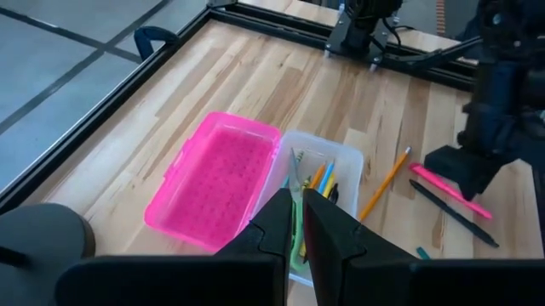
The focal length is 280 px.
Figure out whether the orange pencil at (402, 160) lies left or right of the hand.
Right, I think.
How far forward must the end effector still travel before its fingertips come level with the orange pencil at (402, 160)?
Approximately 35.2 cm.
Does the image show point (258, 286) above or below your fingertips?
Point (258, 286) appears below the fingertips in the image.
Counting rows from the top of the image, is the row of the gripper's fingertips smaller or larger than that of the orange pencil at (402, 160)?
The row number is larger for the gripper's fingertips.
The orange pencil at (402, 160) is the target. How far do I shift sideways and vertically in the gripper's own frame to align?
Move 21.2 cm to the right and 11.6 cm down.
